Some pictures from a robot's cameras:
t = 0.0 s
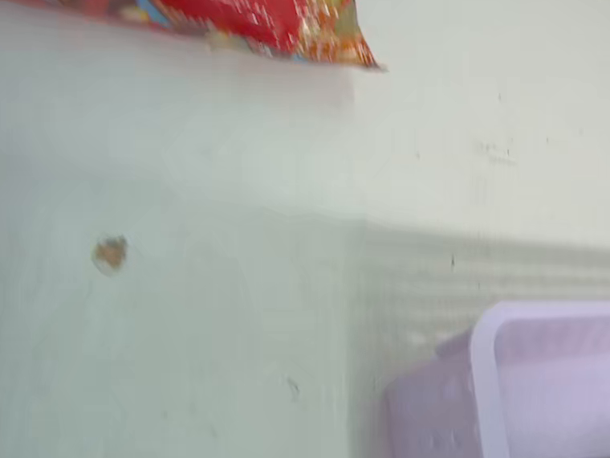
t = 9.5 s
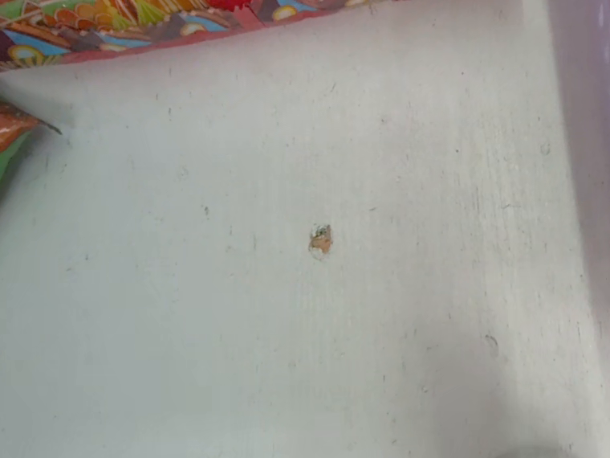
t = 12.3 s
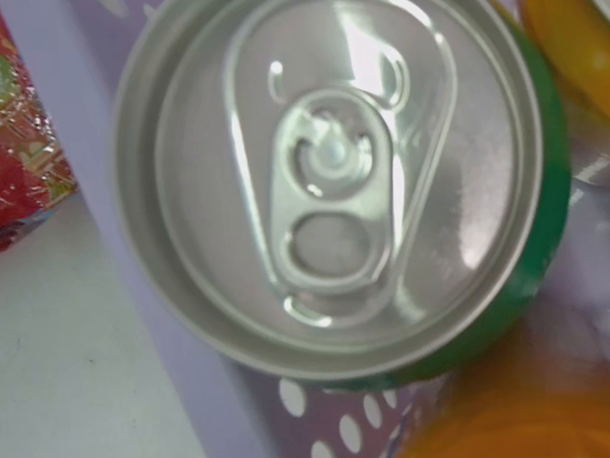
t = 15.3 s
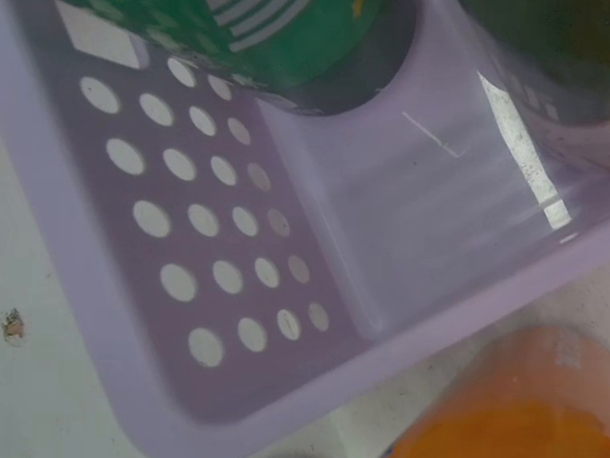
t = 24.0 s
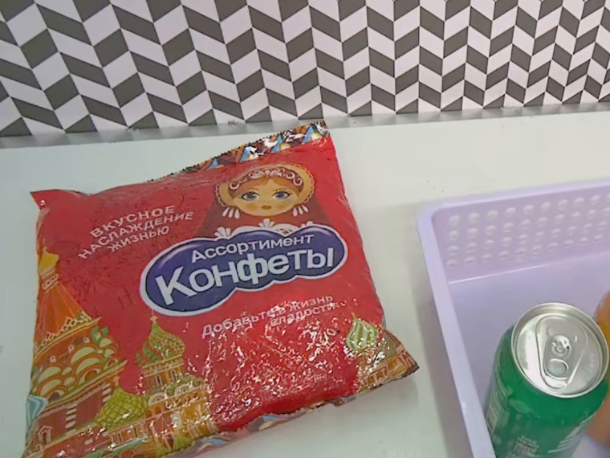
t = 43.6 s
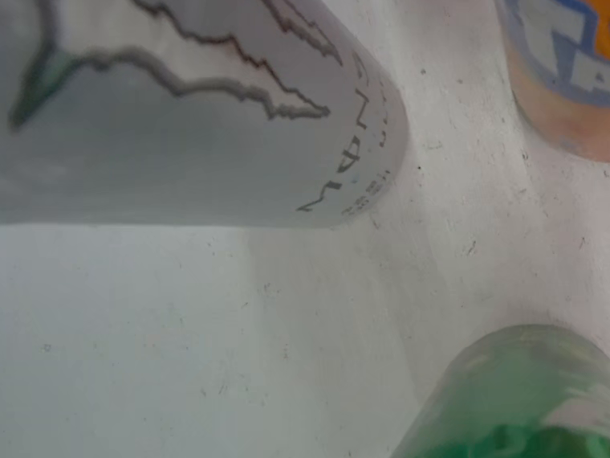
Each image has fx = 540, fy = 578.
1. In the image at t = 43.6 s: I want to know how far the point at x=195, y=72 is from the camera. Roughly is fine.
I'd estimate 3 inches.
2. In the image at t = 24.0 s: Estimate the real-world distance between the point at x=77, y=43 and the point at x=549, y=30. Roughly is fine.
That's roughly 17 inches.
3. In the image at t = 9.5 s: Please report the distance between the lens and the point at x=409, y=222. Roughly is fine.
The camera is 9 inches from the point at x=409, y=222.
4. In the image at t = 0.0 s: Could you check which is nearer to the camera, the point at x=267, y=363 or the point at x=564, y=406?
It looks like the point at x=267, y=363 is nearer.
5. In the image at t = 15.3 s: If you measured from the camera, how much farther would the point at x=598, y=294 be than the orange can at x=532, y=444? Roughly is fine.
3 inches more distance.
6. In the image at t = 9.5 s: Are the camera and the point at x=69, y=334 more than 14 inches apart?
no
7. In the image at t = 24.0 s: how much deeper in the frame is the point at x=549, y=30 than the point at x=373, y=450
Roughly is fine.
Something like 6 inches.
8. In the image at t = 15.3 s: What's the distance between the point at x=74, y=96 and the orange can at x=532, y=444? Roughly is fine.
approx 5 inches
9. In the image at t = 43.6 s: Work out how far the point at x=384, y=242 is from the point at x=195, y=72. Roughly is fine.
Straight line: 4 inches.
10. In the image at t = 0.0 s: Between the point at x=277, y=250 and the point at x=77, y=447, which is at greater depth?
Probably the point at x=277, y=250.
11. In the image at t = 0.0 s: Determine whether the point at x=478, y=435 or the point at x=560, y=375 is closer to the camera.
Closer: the point at x=478, y=435
